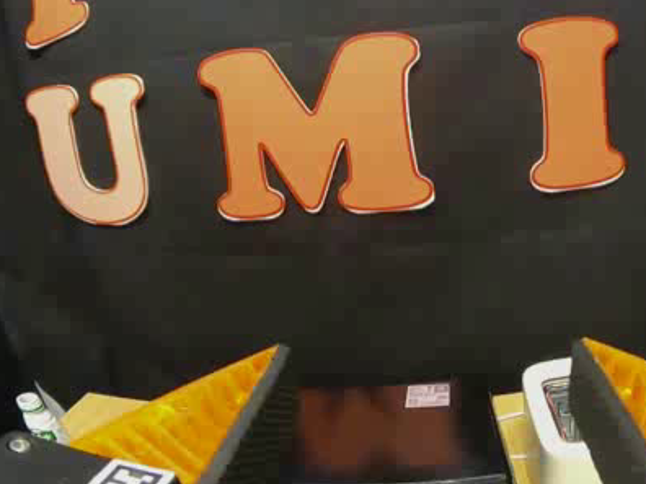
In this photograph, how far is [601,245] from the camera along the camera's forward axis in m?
0.757

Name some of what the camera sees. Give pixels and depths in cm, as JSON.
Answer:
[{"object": "small bottle", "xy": [38, 414], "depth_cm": 59.8}, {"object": "dark toaster oven", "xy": [393, 479], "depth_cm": 42.2}, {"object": "white boxy appliance", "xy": [561, 455], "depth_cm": 44.3}]

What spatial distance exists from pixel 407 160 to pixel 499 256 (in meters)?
0.223

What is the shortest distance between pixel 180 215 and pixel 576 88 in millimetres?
680

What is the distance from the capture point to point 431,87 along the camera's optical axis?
2.429 ft

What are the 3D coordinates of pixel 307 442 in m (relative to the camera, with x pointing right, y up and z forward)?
(-0.024, -0.230, 0.500)

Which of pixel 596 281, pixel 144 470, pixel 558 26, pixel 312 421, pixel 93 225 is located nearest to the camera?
pixel 144 470

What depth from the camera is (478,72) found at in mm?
721

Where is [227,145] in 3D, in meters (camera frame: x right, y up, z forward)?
(-0.154, 0.168, 0.828)

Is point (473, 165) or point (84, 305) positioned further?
point (84, 305)

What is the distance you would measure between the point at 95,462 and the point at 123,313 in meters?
0.968

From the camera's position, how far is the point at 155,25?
808 mm

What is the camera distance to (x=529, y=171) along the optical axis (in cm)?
74.7

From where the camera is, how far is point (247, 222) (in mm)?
861

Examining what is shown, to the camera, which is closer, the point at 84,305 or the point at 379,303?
the point at 379,303

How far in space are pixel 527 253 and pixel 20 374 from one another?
1114 mm

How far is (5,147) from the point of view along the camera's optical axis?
0.946 metres

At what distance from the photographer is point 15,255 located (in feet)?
3.313
